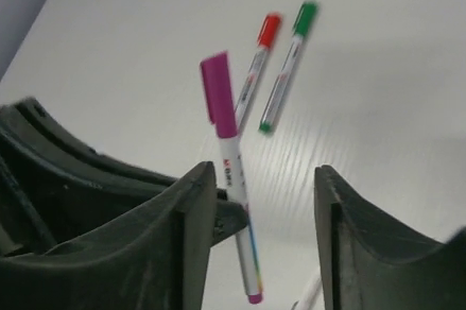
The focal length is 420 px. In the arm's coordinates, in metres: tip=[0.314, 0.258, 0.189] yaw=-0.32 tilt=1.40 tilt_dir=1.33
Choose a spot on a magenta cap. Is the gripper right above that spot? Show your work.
Magenta cap: at (216, 66)
Spot straight below the gripper: (387, 256)
Error right in the image ≈ -0.033 m
Error up in the image ≈ 0.060 m
Image right, in the arm's axes = (cos(yaw), sin(yaw)) = (cos(-0.32), sin(-0.32)) = (0.949, -0.315)
Image up, in the arm's axes = (-sin(yaw), cos(yaw)) = (0.315, 0.949)
Move = error right × image right + error up × image up = -0.033 × (0.949, -0.315) + 0.060 × (0.315, 0.949) = (-0.012, 0.067) m
New position = tip + move = (0.314, 0.258) + (-0.012, 0.067) = (0.302, 0.325) m
Length of the move = √((-0.012)² + 0.067²) = 0.068 m
Lined up (within 0.02 m)? 0.068 ≥ 0.02, so no
